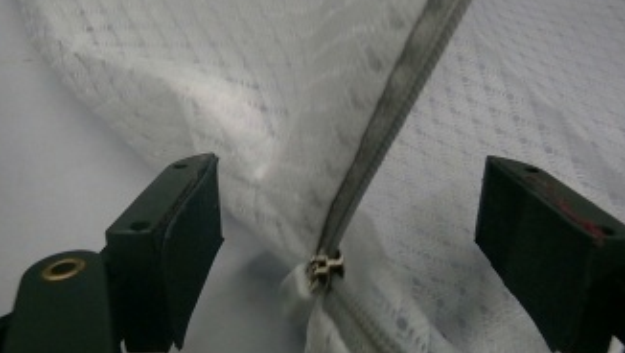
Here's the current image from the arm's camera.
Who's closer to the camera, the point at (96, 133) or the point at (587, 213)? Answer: The point at (587, 213)
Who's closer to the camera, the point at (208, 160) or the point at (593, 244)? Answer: The point at (593, 244)
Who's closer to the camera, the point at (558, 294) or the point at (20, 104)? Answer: The point at (558, 294)
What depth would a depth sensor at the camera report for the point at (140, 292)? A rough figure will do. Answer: Around 6 centimeters
